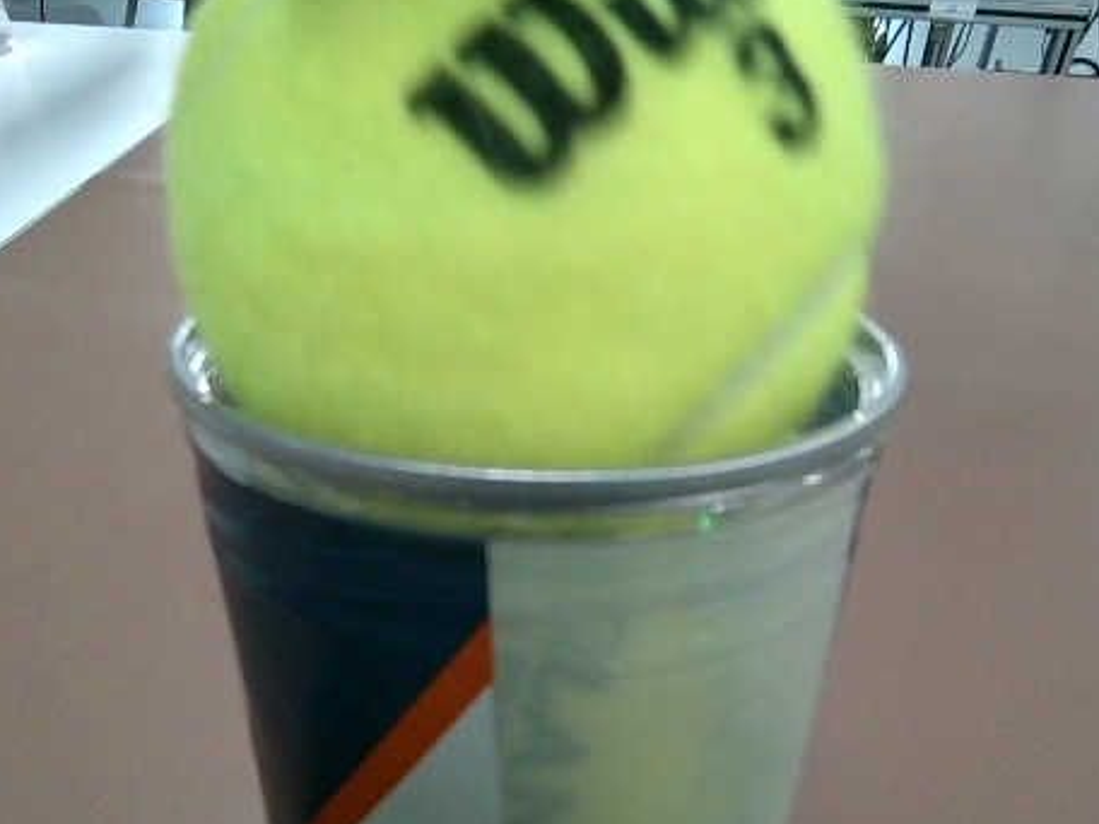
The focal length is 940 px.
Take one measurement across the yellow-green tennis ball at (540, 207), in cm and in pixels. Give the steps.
Real size ≈ 6.5 cm
Edges: (172, 207), (878, 207)
Apparent size = 878 - 172 = 706 px
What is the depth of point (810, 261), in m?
0.081
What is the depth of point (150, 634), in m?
0.359
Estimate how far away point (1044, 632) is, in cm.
37.7
